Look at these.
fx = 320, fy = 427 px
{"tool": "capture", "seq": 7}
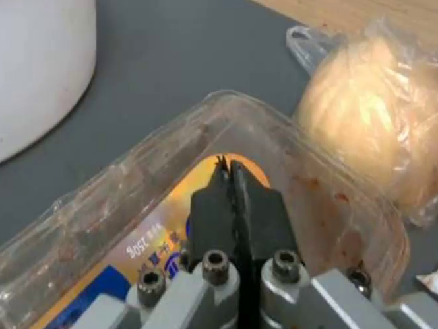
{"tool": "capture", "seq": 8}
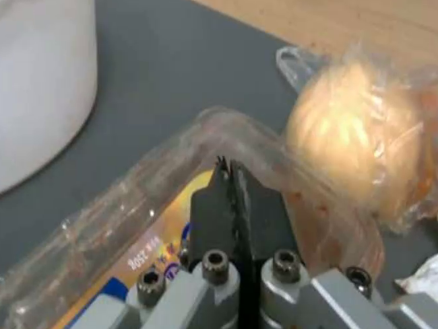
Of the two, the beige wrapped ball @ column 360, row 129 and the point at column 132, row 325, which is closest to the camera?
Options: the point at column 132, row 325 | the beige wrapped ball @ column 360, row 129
the point at column 132, row 325

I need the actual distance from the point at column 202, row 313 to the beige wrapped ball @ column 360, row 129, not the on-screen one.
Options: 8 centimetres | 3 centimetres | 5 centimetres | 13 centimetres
13 centimetres

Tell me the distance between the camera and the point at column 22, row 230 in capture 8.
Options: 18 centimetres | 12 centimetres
18 centimetres

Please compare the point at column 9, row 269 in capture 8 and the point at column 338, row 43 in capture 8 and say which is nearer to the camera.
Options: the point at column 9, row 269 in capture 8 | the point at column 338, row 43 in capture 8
the point at column 9, row 269 in capture 8

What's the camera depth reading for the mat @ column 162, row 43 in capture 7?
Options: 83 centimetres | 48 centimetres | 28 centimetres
28 centimetres

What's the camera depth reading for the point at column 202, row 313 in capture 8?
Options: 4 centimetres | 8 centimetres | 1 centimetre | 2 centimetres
8 centimetres

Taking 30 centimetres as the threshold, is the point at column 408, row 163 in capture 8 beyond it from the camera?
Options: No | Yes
No

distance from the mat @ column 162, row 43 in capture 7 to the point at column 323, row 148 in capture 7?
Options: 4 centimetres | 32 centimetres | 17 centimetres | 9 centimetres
17 centimetres

